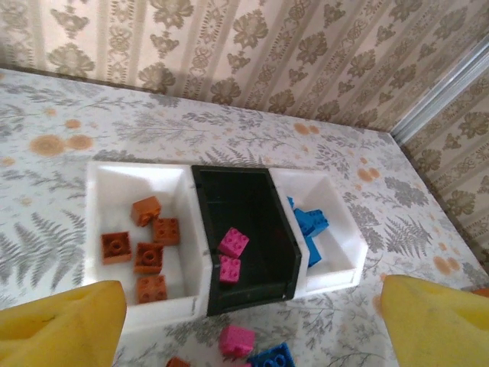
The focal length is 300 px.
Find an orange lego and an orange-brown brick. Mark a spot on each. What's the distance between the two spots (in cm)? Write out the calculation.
Orange lego: at (165, 229), depth ≈ 38.3 cm
Orange-brown brick: at (148, 263), depth ≈ 35.1 cm
Offset across the image ≈ 3.7 cm
Depth offset = 38.3 - 35.1 = 3.2 cm
Distance = √(offset across the image² + depth offset²) = √(3.7² + 3.2²) = 4.9 cm
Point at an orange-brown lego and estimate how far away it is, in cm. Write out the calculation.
Pixel: (116, 246)
Opposite edges: (115, 232), (117, 262)
Apparent span = √((117 - 115)² + (262 - 232)²) = 30 px
Actual span ≈ 3.5 cm
Distance from the camera = focal length × actual span / apparent span = 300 × 3.5 / 30 = 35.0 cm
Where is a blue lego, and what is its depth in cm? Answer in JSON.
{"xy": [277, 355], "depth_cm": 34.3}
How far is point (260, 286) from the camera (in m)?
0.364
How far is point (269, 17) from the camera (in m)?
0.526
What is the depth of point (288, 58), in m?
0.603
